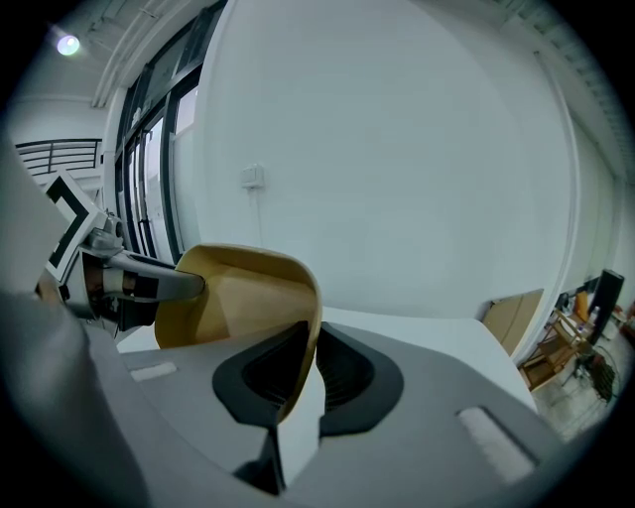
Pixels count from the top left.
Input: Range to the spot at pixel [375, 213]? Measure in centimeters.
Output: Roughly 48 cm from the viewpoint.
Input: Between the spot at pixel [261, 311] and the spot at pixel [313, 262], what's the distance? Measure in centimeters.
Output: About 45 cm, straight-line.
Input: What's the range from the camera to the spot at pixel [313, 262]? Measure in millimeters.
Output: The spot at pixel [313, 262] sits about 582 mm away.
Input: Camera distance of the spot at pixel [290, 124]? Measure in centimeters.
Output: The spot at pixel [290, 124] sits about 45 cm away.
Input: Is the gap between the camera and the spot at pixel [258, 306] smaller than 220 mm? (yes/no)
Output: Yes
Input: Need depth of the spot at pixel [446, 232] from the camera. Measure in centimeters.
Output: Its depth is about 43 cm.
